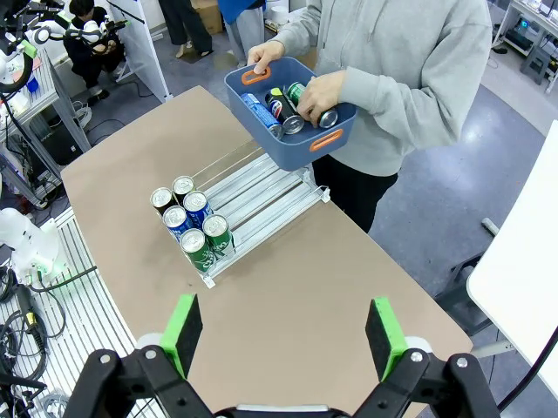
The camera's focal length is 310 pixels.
Prompt: What's the minimum gripper opening that fits around the green can at (194, 244)? Answer in cm.
Response: 4.8 cm

Prompt: Taking depth into account, what's the distance between the green can at (194, 244) and the blue-and-white can at (196, 205)? Answer in cm.
Response: 9.0 cm

